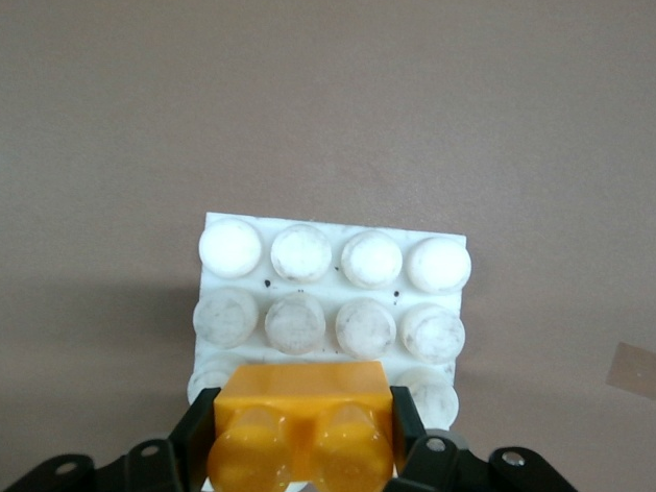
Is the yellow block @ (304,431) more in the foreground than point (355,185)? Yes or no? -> yes
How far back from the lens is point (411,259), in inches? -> 7.2 inches
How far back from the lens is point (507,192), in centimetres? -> 20.3 centimetres
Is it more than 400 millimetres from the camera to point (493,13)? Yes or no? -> no
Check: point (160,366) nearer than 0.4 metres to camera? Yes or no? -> yes
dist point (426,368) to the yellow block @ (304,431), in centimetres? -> 7.3 centimetres
